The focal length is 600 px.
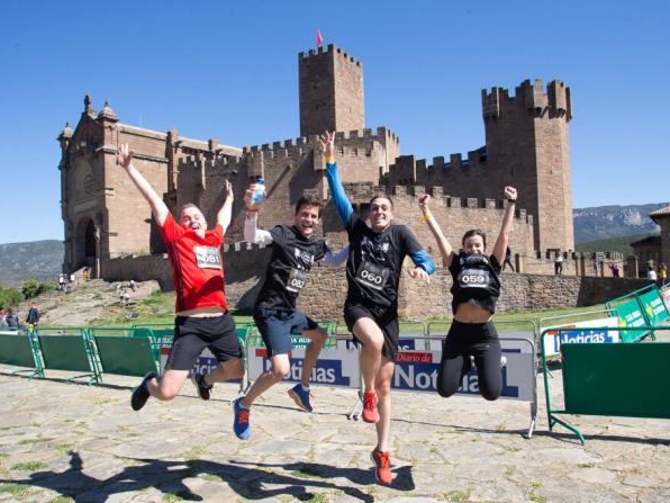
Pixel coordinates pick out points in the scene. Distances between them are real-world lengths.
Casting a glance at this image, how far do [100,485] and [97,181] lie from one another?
152 ft

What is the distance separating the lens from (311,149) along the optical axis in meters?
38.1

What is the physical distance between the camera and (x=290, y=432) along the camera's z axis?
655cm

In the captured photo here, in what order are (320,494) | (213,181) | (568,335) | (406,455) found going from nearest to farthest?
(320,494)
(406,455)
(568,335)
(213,181)

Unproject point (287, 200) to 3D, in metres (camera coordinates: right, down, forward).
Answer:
(-3.04, -3.23, 38.10)

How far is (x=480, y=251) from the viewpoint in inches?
213

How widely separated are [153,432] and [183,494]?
2.30 metres

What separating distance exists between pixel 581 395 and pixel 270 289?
3558mm

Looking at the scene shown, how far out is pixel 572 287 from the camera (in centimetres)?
2730

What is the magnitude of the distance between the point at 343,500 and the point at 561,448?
2412mm

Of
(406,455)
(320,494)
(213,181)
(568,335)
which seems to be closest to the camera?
(320,494)

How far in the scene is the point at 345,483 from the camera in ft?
15.4

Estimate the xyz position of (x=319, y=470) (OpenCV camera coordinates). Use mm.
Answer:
(-127, 1850, 5035)

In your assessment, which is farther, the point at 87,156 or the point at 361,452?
the point at 87,156

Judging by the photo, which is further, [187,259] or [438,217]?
[438,217]

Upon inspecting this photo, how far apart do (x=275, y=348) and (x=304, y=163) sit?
33.8 meters

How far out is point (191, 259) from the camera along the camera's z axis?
15.9 ft

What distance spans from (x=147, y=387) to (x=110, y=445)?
1.88 meters

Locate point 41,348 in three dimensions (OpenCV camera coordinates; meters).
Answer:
(-5.99, 1.97, 12.26)

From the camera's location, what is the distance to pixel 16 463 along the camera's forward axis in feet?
18.4

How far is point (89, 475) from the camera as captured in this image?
513cm

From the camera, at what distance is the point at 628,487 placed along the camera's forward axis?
4397 mm

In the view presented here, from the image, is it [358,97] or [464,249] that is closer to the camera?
[464,249]
